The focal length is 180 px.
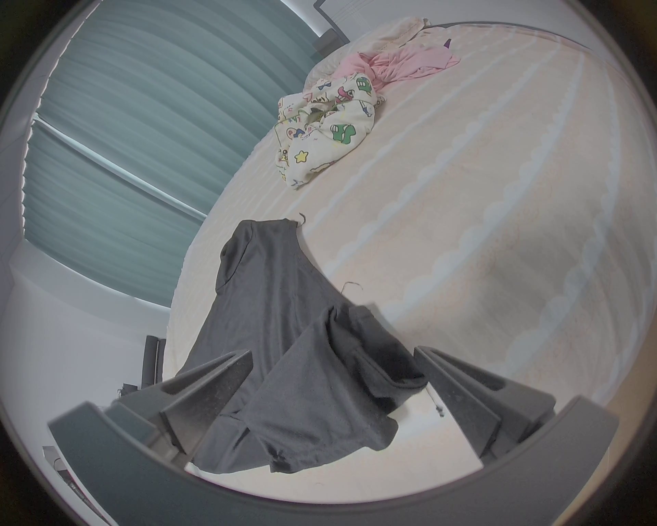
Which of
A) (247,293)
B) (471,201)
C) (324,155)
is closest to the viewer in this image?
(471,201)

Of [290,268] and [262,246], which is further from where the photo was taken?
[262,246]

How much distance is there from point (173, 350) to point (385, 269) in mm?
928

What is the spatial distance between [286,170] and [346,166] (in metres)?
0.104

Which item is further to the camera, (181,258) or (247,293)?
(181,258)

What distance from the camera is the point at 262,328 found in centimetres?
21.3

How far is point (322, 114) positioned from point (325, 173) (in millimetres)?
150

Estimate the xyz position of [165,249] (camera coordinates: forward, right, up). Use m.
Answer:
(1.474, -1.734, 0.149)

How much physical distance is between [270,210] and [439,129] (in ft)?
1.030

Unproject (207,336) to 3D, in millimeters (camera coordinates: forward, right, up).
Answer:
(329, -268, -161)

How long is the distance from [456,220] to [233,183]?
1097mm

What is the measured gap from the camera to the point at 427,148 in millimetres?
161

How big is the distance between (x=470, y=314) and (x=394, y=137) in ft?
0.746

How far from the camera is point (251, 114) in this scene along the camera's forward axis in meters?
1.054

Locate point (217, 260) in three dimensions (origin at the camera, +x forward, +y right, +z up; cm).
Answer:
(48.3, -33.6, 0.7)

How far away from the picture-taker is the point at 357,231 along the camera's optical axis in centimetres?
18.2

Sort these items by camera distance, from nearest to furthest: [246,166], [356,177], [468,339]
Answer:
[468,339], [356,177], [246,166]

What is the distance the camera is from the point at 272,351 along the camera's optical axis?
0.622 feet

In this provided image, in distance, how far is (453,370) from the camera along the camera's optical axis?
5.8 cm

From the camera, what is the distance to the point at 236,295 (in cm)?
29.6

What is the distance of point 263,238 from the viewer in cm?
28.0

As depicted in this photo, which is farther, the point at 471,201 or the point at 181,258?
the point at 181,258

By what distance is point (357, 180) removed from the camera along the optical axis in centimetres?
21.2
